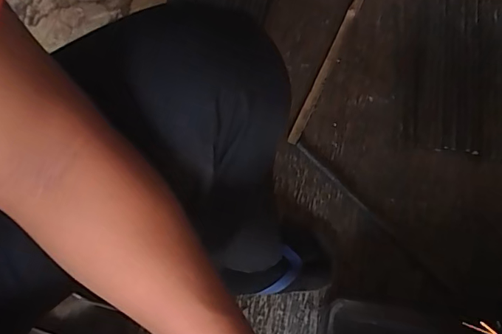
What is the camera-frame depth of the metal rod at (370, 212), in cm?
70.6
